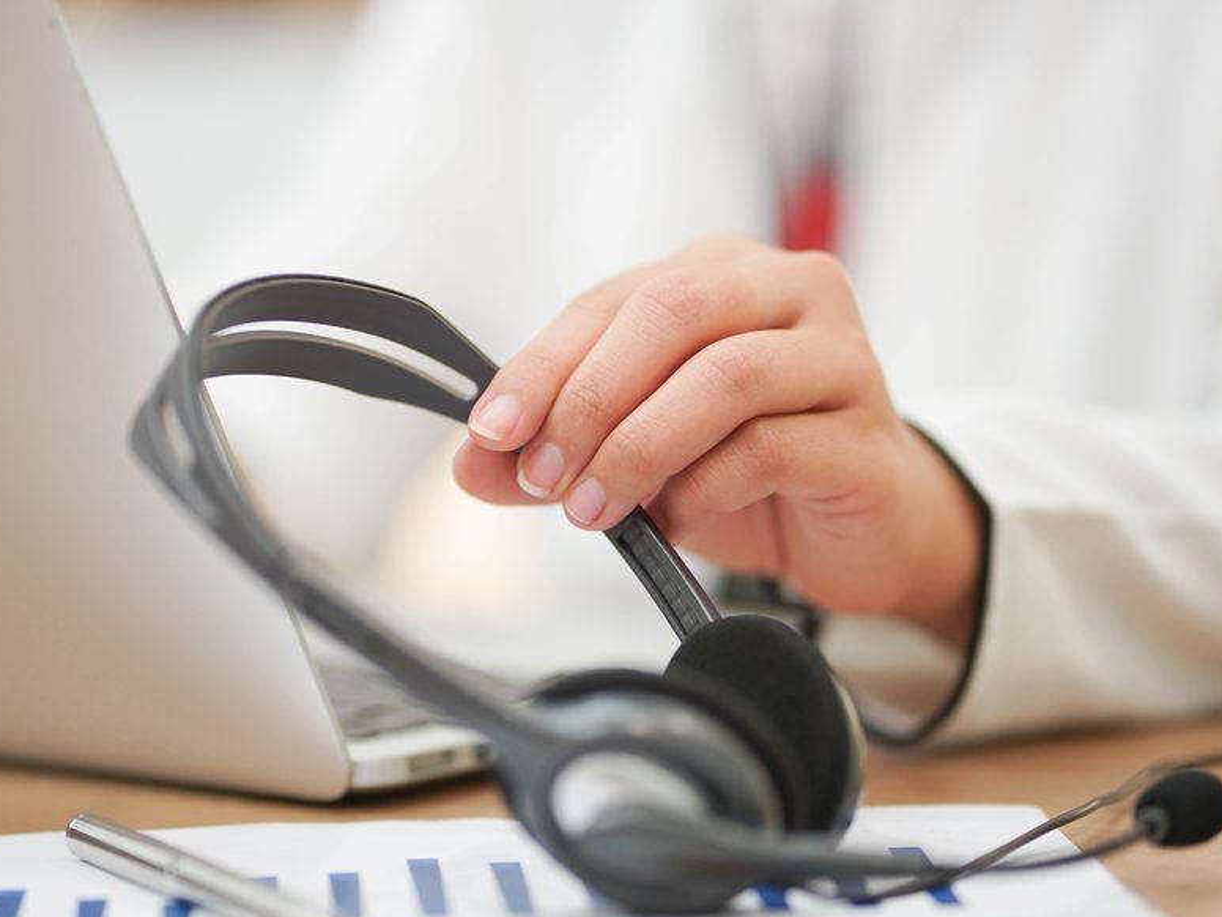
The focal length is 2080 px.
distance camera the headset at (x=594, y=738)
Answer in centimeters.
Its depth is about 38.6 centimetres.
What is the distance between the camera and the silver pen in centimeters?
41.9 centimetres.
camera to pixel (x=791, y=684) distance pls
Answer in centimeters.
Pixel (x=791, y=684) sits about 43.9 centimetres away.
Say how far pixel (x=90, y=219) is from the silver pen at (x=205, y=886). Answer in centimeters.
Estimated: 15.1 centimetres.
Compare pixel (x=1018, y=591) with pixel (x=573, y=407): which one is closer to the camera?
pixel (x=573, y=407)
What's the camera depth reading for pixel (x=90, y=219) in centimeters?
The camera is 46.4 centimetres from pixel (x=90, y=219).
